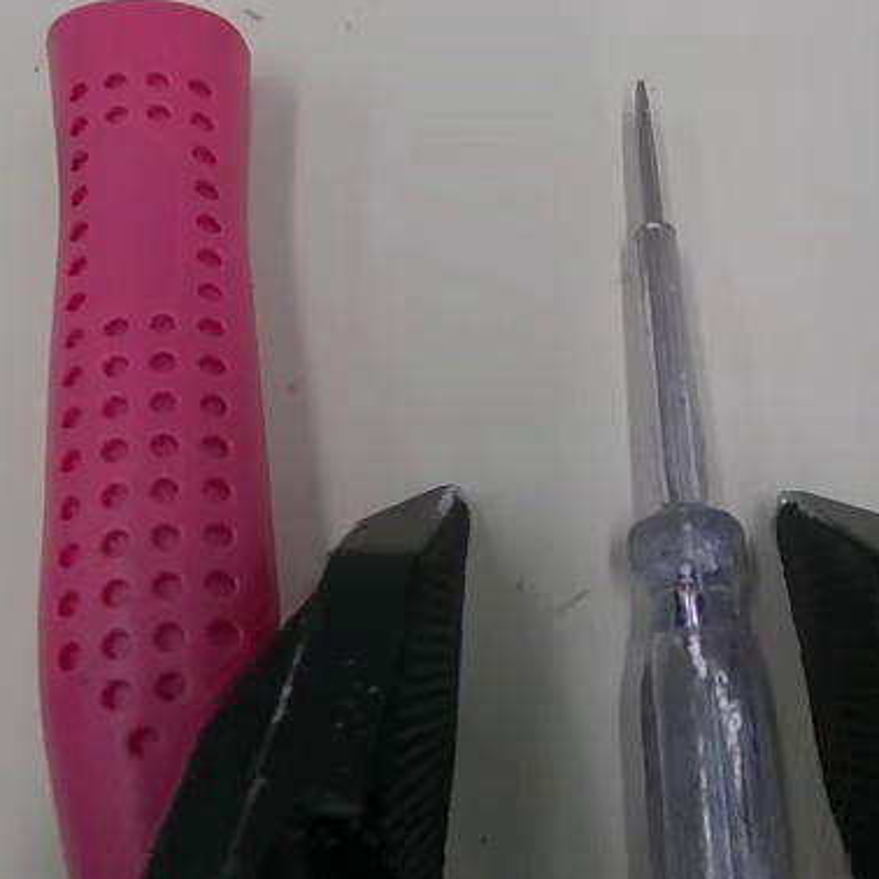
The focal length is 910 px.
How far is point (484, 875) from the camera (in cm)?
8.9
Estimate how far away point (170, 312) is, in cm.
9.5
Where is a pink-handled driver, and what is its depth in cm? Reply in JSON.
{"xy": [159, 536], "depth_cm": 8.7}
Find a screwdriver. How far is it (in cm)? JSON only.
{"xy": [717, 817], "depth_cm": 8.7}
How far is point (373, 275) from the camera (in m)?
0.112
